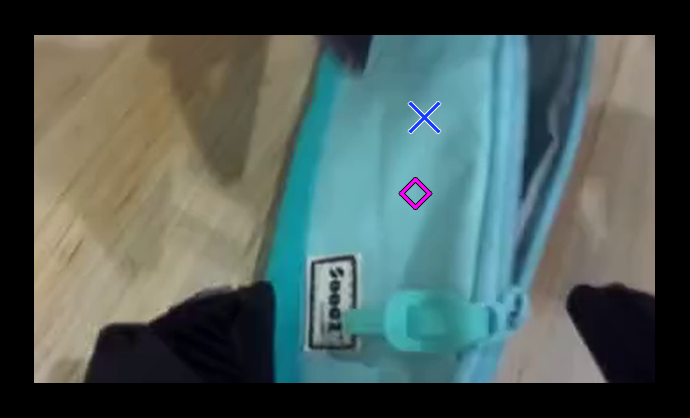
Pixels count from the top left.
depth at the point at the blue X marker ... 8.7 in
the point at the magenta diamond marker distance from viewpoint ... 8.2 in
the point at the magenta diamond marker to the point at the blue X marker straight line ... 1.1 in
